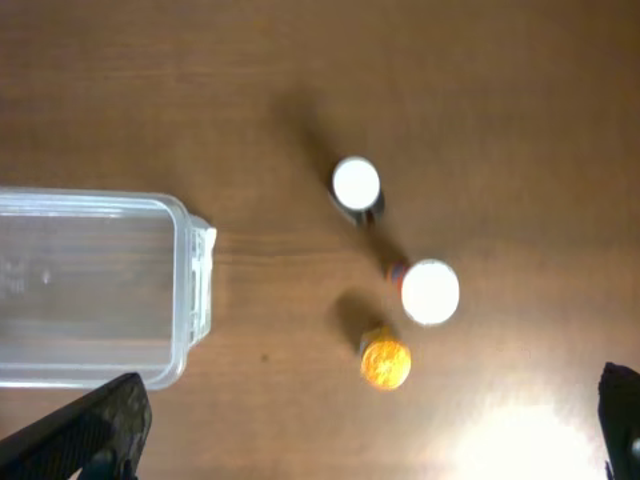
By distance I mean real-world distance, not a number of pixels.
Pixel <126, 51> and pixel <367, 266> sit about 29.5 centimeters from each other.
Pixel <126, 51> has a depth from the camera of 40.8 centimeters.
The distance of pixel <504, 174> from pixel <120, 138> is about 35.2 centimeters.
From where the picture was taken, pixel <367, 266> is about 39.2 centimeters away.
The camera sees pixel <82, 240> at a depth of 40.8 centimeters.
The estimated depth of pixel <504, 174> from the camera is 38.4 centimeters.
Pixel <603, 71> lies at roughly 38.1 centimeters from the camera.
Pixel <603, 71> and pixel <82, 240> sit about 50.6 centimeters from each other.
